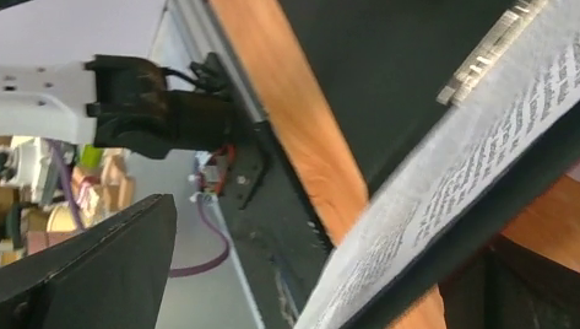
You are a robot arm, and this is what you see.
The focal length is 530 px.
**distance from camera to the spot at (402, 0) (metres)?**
0.365 m or so.

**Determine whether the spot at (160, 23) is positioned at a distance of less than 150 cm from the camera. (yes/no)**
yes

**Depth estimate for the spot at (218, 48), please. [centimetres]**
Around 62.7 cm.

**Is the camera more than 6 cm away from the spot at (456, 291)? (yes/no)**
yes

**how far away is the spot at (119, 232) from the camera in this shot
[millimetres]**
Its depth is about 115 mm.

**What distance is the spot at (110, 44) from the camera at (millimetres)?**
I'd say 810 mm.

